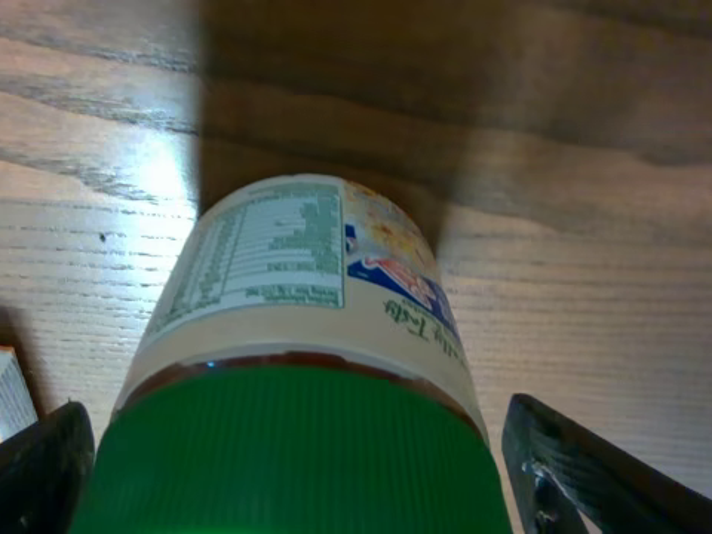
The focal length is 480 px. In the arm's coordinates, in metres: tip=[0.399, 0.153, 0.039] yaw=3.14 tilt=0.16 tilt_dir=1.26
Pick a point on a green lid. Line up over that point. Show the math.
Green lid: at (279, 447)
Going straight down, the gripper lands at: (298, 291)
Offset right in the image ≈ 0.000 m
Offset up in the image ≈ 0.032 m (measured parallel to the ground, though from here the point appears below the landing spot)
Image right, in the arm's axes = (cos(yaw), sin(yaw)) = (cos(3.14), sin(3.14)) = (-1.000, 0.002)
Image up, in the arm's axes = (-sin(yaw), cos(yaw)) = (-0.002, -1.000)
Move = offset right × image right + offset up × image up = 0.000 × (-1.000, 0.002) + 0.032 × (-0.002, -1.000) = (0.000, -0.032) m
Target = tip + move = (0.399, 0.153) + (0.000, -0.032) = (0.399, 0.121) m
Length of the move = √(0.000² + (-0.032)²) = 0.032 m
Lined up before moving (within 0.02 m)? 0.032 ≥ 0.02, so no
